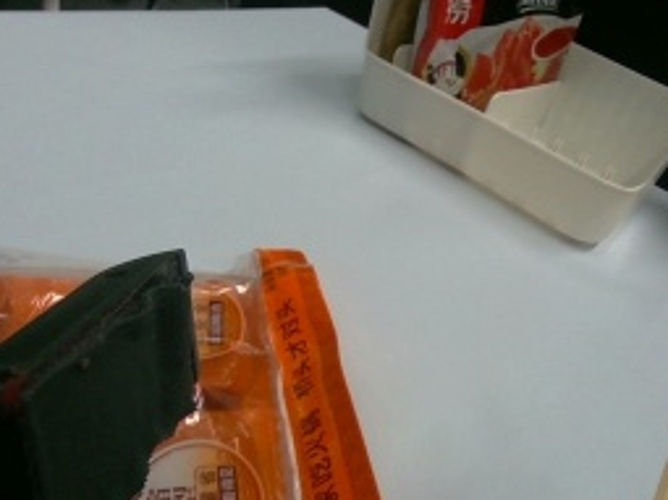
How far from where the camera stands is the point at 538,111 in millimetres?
444

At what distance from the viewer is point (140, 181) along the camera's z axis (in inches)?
12.14

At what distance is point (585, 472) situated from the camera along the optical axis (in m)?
0.22

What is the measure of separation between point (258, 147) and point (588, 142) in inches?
10.63

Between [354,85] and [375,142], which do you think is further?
[354,85]

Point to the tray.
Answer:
(567, 150)

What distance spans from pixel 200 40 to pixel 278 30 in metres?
0.10

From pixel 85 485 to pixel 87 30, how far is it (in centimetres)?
45.0

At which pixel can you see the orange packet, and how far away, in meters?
(252, 464), 0.166 meters

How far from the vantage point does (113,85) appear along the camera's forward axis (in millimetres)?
387

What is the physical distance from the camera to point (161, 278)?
8.3cm

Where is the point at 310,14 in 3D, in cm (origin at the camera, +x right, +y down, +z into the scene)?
(-2.4, -25.6, 62.8)

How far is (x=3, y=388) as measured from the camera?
0.192ft

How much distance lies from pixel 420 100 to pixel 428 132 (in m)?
0.02

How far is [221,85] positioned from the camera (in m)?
0.42

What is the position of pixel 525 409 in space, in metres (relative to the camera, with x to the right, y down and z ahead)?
(0.083, 0.070, 0.239)

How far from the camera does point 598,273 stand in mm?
343

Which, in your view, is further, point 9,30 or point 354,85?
point 354,85

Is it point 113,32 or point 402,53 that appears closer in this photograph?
point 402,53
